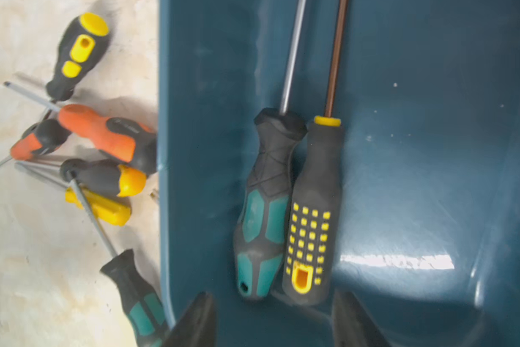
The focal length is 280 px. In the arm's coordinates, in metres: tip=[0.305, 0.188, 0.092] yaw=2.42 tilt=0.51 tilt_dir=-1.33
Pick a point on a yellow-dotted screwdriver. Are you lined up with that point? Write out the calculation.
Yellow-dotted screwdriver: at (310, 216)
Spot straight below the gripper: (321, 225)
Gap right in the picture ≈ -0.005 m
Gap up in the picture ≈ 0.003 m
Picture right, in the arm's axes = (cos(yaw), sin(yaw)) = (cos(2.42), sin(2.42)) = (-0.751, 0.661)
Picture up, in the arm's axes = (-sin(yaw), cos(yaw)) = (-0.661, -0.751)
Move = gap right · picture right + gap up · picture up = -0.005 · (-0.751, 0.661) + 0.003 · (-0.661, -0.751) = (0.002, -0.006) m
New position = tip + move = (0.305, 0.188) + (0.002, -0.006) = (0.307, 0.182) m
Distance to move = √(0.002² + (-0.006)²) = 0.006 m
Lined up (within 0.02 m)? 0.006 < 0.02, so yes
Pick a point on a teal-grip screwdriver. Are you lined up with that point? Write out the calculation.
Teal-grip screwdriver: at (264, 216)
Spot straight below the gripper: (321, 225)
Gap right in the picture ≈ -0.029 m
Gap up in the picture ≈ 0.000 m
Picture right, in the arm's axes = (cos(yaw), sin(yaw)) = (cos(2.42), sin(2.42)) = (-0.751, 0.661)
Picture up, in the arm's axes = (-sin(yaw), cos(yaw)) = (-0.661, -0.751)
Move = gap right · picture right + gap up · picture up = -0.029 · (-0.751, 0.661) + 0.000 · (-0.661, -0.751) = (0.022, -0.019) m
New position = tip + move = (0.305, 0.188) + (0.022, -0.019) = (0.327, 0.169) m
Distance to move = √(0.022² + (-0.019)²) = 0.029 m
Lined up (within 0.02 m)? 0.029 ≥ 0.02, so no
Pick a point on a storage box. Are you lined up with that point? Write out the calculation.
Storage box: at (447, 129)
Spot straight below the gripper: (321, 225)
Gap right in the picture ≈ 0.052 m
Gap up in the picture ≈ 0.045 m
Picture right, in the arm's axes = (cos(yaw), sin(yaw)) = (cos(2.42), sin(2.42)) = (-0.751, 0.661)
Picture up, in the arm's axes = (-sin(yaw), cos(yaw)) = (-0.661, -0.751)
Move = gap right · picture right + gap up · picture up = 0.052 · (-0.751, 0.661) + 0.045 · (-0.661, -0.751) = (-0.069, 0.001) m
New position = tip + move = (0.305, 0.188) + (-0.069, 0.001) = (0.236, 0.189) m
Distance to move = √((-0.069)² + 0.001²) = 0.069 m
Lined up (within 0.02 m)? 0.069 ≥ 0.02, so no
